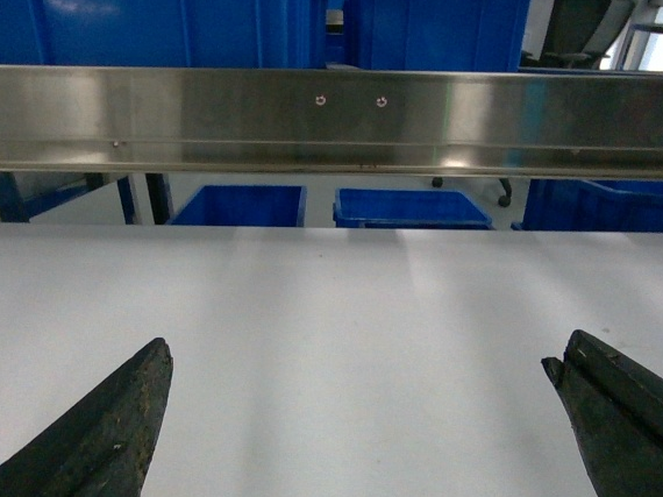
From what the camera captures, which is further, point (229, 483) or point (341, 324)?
point (341, 324)

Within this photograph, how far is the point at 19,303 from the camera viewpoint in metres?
0.428

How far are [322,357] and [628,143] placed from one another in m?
0.375

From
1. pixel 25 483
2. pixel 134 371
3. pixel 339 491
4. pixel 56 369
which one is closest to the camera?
pixel 25 483

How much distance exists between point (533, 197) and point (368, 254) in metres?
0.739

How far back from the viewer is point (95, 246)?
51.4cm

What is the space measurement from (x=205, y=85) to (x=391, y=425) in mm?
330

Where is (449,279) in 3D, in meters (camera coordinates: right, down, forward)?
(0.119, 0.032, 0.474)

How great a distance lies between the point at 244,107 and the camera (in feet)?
1.434

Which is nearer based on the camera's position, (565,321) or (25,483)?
(25,483)

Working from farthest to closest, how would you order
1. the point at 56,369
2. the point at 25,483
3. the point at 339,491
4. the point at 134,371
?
1. the point at 56,369
2. the point at 339,491
3. the point at 134,371
4. the point at 25,483

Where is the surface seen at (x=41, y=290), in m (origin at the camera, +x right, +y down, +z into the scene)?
(-0.277, 0.040, 0.444)

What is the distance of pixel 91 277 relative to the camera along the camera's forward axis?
464 mm

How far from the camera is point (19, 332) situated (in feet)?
1.292

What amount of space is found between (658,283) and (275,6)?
463 millimetres

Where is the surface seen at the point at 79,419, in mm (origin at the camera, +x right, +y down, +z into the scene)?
(-40, 27, 73)

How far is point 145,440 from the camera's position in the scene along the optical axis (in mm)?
87

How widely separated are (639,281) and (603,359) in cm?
47.4

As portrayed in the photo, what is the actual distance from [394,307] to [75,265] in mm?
328

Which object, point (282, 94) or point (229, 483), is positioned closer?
point (229, 483)

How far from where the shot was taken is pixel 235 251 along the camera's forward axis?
0.507 meters

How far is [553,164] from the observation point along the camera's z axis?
484 mm

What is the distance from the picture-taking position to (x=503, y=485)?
11.23 inches
